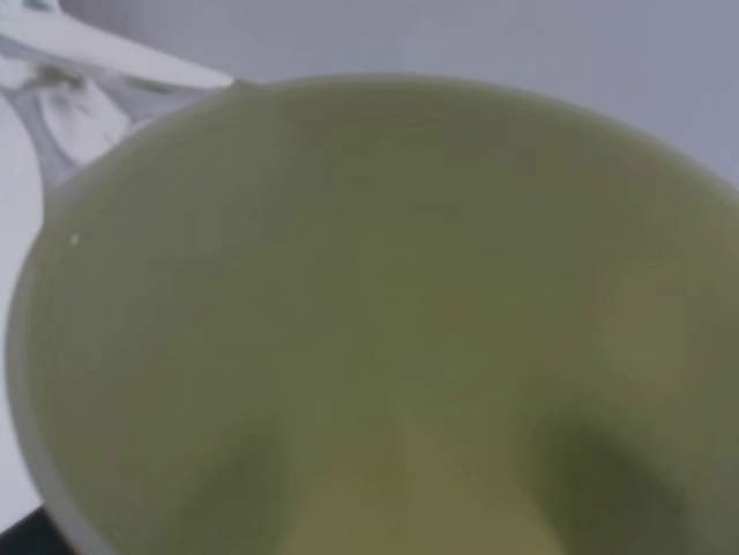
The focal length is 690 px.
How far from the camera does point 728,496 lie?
0.300 feet

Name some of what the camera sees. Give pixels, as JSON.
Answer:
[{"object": "tilted cup", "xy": [381, 324]}]

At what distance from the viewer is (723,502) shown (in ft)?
0.30
